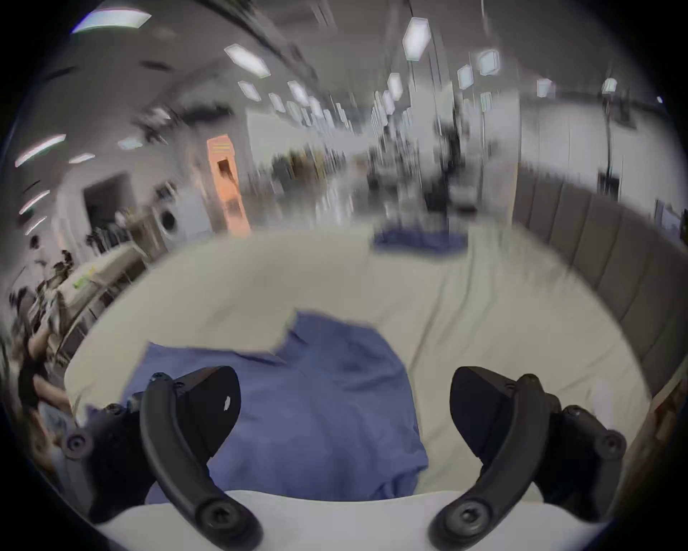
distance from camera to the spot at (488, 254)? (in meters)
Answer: 0.618 m
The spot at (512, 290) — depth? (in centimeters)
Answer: 43.7 cm
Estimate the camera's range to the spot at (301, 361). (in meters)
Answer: 0.340 m
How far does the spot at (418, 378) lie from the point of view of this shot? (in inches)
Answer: 11.4 in
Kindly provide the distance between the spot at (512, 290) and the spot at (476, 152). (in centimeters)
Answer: 222.4 cm
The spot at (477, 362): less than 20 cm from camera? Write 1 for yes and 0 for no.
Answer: 0
